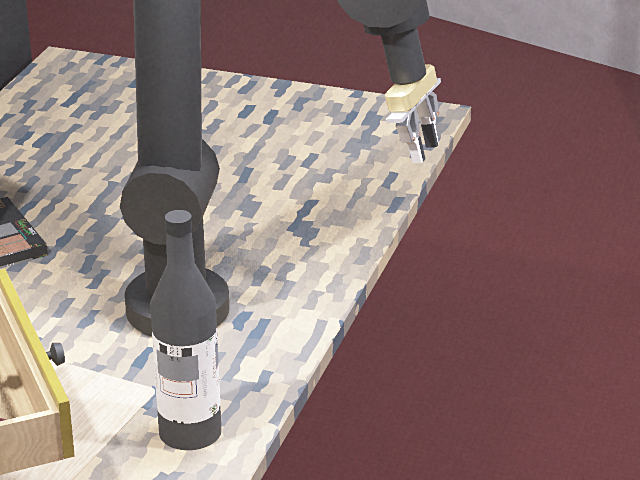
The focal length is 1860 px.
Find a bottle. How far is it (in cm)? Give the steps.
Location: (185, 345)
Endpoints: (152, 331), (216, 328)
Apparent span = sqrt((216 - 152)^2 + (331 - 328)^2) = 64 px
True span: about 7.4 cm
Depth = focal length * true span / apparent span = 1860 * 7.4 / 64 = 215.1 cm
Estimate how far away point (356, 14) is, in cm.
216.7
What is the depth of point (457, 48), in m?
5.292
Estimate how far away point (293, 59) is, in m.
5.240
